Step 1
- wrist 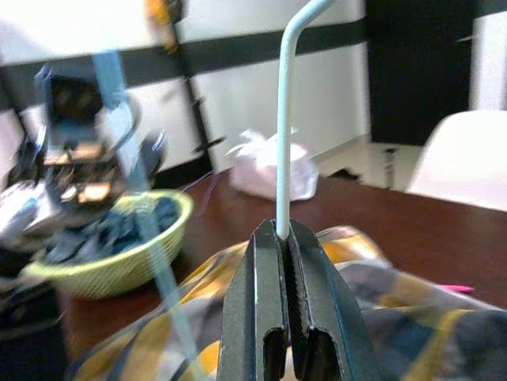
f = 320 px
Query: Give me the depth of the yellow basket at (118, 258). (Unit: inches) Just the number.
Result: 18.8
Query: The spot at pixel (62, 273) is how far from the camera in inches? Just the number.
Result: 18.4
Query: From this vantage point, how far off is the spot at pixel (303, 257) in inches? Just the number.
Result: 3.2
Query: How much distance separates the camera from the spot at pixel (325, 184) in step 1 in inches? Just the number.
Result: 32.9
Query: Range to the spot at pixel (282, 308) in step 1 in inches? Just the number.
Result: 2.8
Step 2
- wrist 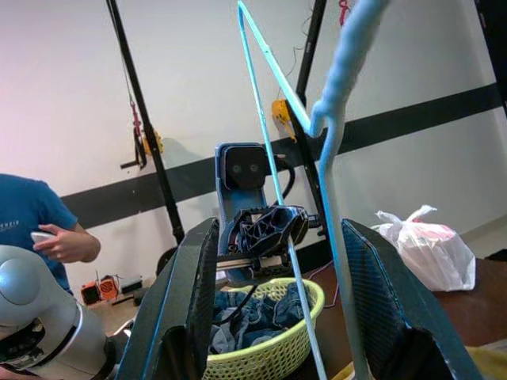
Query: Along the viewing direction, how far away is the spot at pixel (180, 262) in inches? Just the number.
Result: 3.2
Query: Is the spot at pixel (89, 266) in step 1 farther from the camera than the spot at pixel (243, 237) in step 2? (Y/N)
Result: Y
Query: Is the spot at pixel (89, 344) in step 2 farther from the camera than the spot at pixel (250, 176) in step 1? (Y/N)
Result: N
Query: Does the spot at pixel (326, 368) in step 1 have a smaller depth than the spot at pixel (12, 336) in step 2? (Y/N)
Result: Y
